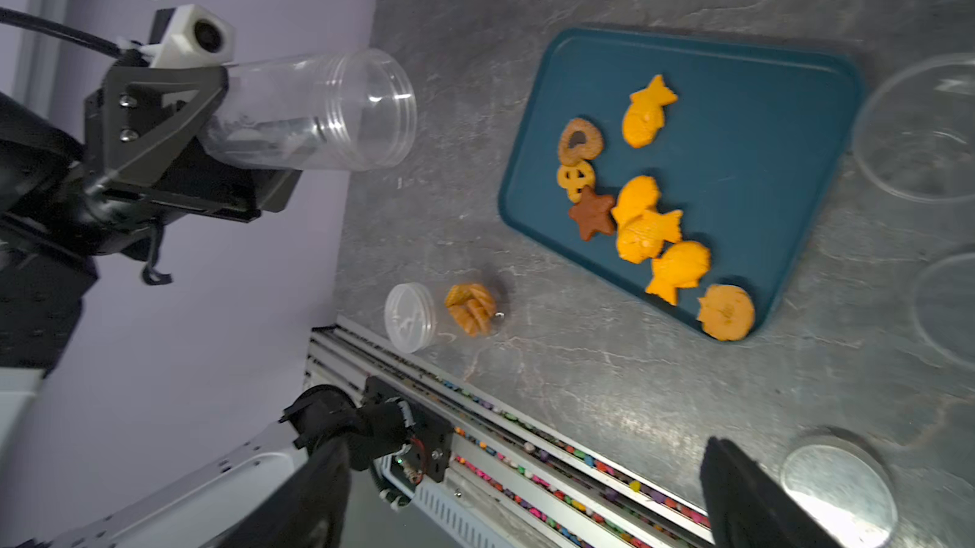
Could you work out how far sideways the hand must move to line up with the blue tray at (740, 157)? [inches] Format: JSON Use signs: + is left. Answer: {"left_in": -6.9}
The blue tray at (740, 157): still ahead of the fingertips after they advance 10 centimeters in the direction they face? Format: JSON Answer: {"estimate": true}
